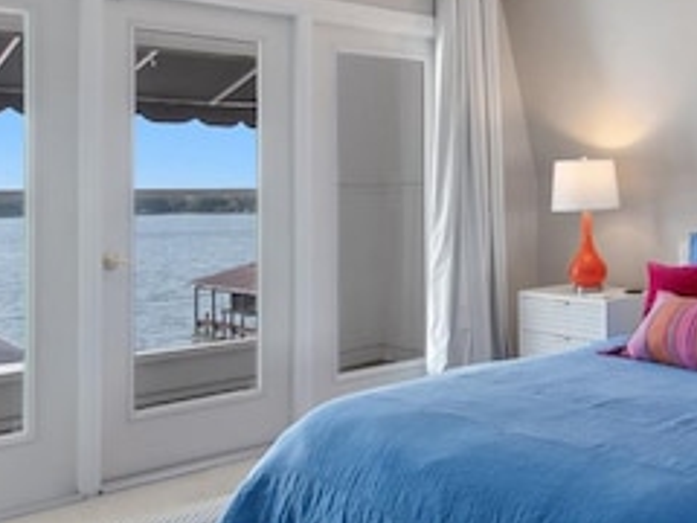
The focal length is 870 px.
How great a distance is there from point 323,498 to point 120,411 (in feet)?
5.96

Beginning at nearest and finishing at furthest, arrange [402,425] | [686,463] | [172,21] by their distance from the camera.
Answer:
[686,463] → [402,425] → [172,21]

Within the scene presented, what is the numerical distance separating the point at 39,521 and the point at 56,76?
1.69 m

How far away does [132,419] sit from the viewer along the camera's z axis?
401 centimetres

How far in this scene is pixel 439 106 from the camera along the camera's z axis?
4.58m

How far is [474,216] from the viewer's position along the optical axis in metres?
4.59

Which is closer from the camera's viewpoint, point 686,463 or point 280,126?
point 686,463

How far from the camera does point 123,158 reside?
3.93 metres

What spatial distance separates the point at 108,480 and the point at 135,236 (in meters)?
1.01

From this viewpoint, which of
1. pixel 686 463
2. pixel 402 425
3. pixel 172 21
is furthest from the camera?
pixel 172 21

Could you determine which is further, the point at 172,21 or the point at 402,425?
the point at 172,21

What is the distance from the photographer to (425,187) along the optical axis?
15.5ft

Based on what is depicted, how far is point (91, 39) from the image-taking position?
3806 millimetres

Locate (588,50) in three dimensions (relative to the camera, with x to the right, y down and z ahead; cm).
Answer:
(128, -113, 447)

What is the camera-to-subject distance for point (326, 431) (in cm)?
248

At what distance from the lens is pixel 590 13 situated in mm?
4384

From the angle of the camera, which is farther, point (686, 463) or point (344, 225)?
point (344, 225)

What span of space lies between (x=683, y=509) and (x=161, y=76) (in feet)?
10.2

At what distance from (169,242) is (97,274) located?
0.34 m

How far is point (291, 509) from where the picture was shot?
2.50 meters

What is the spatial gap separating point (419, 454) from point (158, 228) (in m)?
2.22

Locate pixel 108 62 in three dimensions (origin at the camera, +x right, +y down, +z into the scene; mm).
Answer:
(-921, -814, 3886)

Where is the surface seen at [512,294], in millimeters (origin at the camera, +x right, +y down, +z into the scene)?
(946, 191, 4890)
